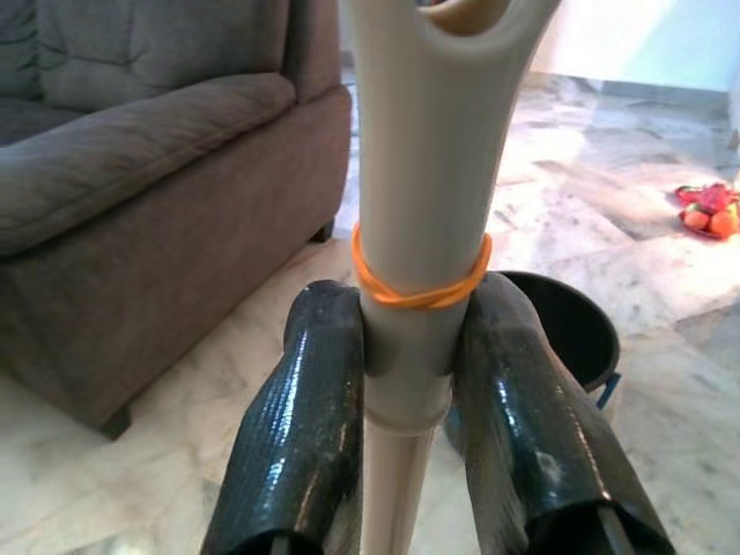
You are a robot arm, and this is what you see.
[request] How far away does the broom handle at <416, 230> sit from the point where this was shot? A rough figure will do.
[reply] 68 millimetres
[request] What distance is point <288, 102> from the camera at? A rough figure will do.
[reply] 1010 millimetres
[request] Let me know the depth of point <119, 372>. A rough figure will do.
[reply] 838 millimetres
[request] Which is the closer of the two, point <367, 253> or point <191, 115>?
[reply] point <367, 253>
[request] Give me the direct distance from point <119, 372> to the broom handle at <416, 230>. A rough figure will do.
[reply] 916 millimetres
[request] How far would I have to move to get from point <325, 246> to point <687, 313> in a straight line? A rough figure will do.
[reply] 993 millimetres
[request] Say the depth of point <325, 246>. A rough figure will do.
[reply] 1443 millimetres
